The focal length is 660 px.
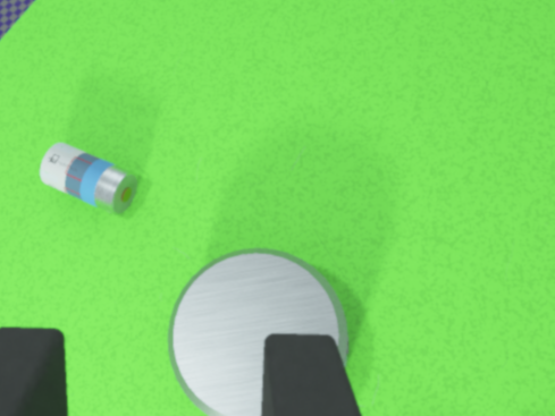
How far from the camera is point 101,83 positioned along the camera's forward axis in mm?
401

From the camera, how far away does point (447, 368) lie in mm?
325

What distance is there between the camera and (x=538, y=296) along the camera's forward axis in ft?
1.089

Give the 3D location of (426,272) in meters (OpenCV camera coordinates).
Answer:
(0.074, 0.033, 0.341)

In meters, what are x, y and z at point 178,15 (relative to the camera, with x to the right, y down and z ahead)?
(-0.063, -0.122, 0.411)

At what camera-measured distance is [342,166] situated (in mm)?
365

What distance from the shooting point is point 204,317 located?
309 mm

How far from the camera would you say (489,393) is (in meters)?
0.319

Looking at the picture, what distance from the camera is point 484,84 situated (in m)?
0.372

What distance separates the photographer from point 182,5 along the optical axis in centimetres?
41.4

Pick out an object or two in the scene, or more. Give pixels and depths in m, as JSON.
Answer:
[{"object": "can", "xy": [240, 323], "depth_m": 0.307}, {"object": "battery", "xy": [89, 178], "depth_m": 0.351}]
